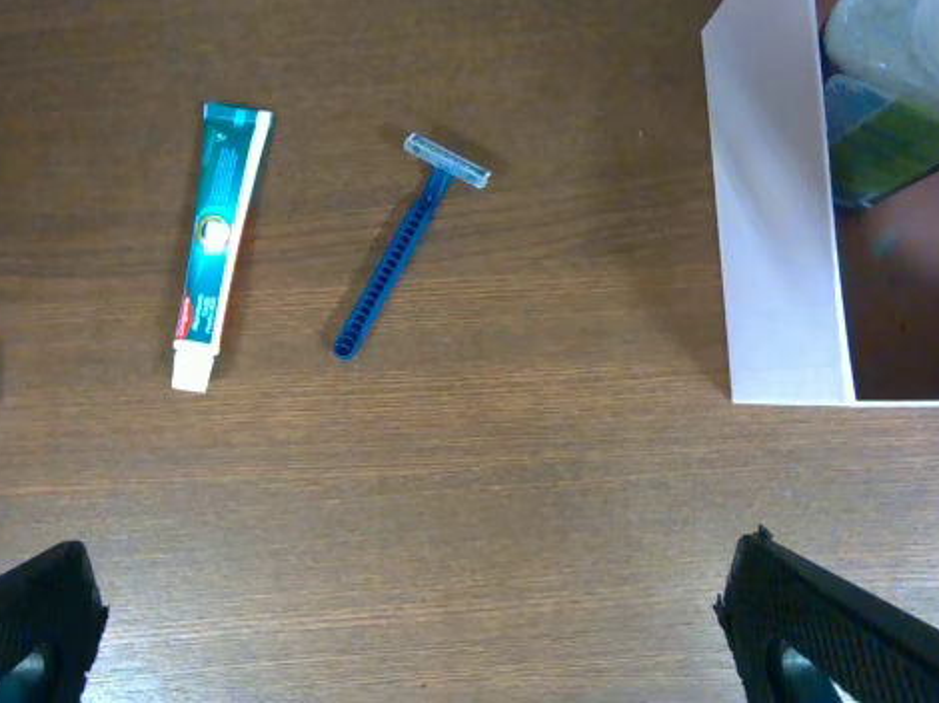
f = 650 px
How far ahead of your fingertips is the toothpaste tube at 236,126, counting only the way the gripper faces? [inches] 11 inches forward.
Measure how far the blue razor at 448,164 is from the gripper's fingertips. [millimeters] About 252 millimeters from the blue razor at 448,164.
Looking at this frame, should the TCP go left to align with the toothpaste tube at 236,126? yep
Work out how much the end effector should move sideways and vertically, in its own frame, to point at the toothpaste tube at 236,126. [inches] It's 4 inches left and 1 inch up in the gripper's frame.
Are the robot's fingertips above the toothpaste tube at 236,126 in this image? Nope.
